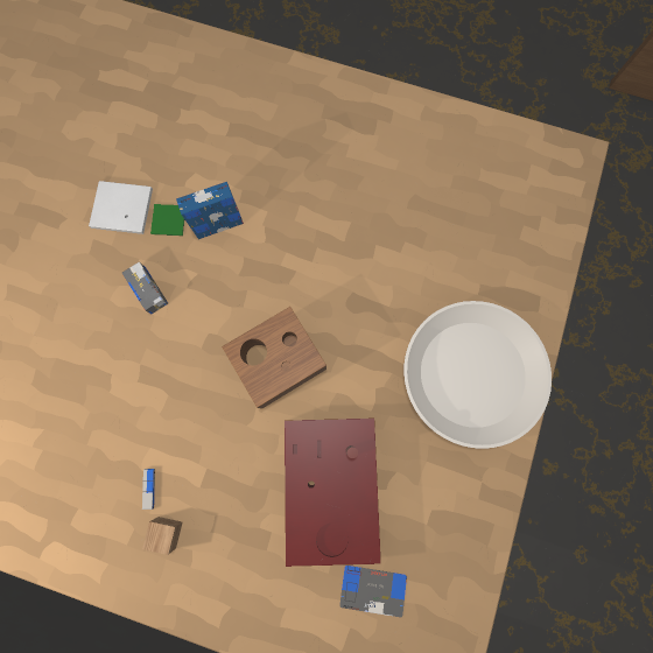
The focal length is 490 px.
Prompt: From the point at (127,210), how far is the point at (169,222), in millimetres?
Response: 68 mm

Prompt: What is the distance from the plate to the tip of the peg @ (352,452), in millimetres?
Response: 45 mm

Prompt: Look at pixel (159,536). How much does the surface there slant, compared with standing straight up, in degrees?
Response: 90 deg

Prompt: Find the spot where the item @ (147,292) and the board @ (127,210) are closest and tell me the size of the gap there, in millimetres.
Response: 55 mm

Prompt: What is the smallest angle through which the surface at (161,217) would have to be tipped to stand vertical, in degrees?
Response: 90 deg

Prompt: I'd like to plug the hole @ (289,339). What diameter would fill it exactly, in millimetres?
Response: 21 mm

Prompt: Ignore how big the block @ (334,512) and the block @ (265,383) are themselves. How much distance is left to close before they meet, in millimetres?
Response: 33 mm

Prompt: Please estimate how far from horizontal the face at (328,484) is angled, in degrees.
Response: 0 deg

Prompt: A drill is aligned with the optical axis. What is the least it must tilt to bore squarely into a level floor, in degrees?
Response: 11 deg

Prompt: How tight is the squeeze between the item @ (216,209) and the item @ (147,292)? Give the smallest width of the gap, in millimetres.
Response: 91 mm

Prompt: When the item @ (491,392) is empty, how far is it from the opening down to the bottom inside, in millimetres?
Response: 22 mm

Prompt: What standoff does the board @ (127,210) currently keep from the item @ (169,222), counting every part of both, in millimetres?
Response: 9 mm

